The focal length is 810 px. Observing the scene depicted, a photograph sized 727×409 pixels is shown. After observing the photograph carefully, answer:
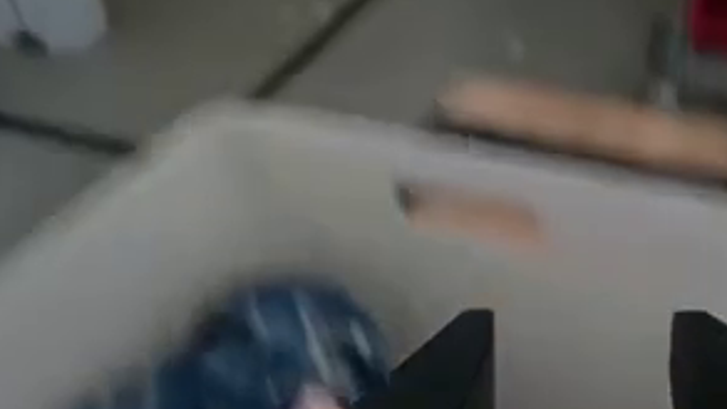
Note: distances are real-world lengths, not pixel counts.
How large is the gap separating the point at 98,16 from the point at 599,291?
9.055 feet

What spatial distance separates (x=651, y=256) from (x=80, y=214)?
0.26 m

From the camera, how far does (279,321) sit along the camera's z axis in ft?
1.31

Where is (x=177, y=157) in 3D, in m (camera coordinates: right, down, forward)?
(-0.090, -0.023, 0.426)

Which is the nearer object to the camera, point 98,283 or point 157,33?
point 98,283

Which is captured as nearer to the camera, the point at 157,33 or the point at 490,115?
the point at 490,115

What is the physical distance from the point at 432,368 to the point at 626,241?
30.4 cm

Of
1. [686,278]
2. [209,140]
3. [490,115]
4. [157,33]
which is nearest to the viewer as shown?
[686,278]

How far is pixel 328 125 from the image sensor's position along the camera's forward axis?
0.43 metres

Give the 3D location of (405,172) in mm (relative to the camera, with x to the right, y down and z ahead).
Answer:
(23, -16, 408)

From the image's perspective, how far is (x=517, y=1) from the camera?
2.92 m

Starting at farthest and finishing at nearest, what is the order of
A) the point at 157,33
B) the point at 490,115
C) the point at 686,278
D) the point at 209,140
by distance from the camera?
the point at 157,33 → the point at 490,115 → the point at 209,140 → the point at 686,278

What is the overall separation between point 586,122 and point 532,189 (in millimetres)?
447

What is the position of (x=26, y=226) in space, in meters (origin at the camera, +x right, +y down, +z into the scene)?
(-0.822, 0.057, 2.186)

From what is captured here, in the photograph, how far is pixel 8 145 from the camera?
2.48 m

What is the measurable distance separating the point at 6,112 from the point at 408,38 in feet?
4.06

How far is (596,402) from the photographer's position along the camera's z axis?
42.9 cm

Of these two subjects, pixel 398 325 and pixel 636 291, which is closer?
pixel 636 291

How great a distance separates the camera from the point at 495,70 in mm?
2556

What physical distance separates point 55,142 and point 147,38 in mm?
602

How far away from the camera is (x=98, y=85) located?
2.67 meters

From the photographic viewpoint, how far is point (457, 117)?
852mm

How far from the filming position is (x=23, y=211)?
2.23 metres
